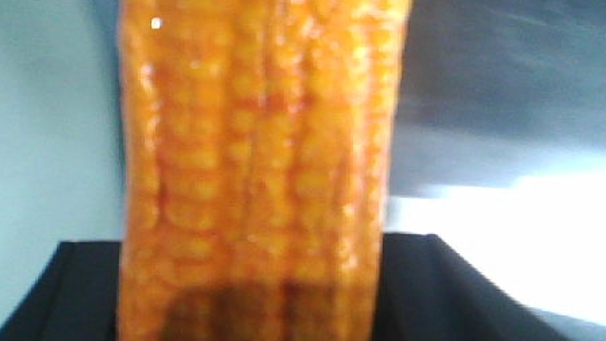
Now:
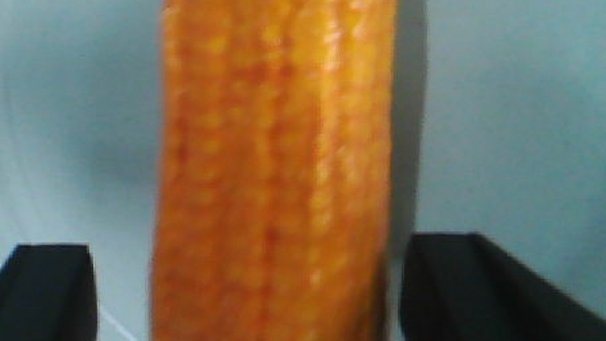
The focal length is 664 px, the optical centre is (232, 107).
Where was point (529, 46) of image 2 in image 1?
out of view
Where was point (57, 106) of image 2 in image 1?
out of view
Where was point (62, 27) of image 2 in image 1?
out of view
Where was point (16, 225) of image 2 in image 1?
out of view
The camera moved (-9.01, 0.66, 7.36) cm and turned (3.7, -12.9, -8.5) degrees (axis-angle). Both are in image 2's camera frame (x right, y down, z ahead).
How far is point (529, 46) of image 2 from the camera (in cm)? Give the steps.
In image 1: out of view, so can't triangulate
Depth ≈ 13.2 cm
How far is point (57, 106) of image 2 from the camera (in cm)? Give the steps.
In image 1: out of view, so can't triangulate
Depth ≈ 17.3 cm
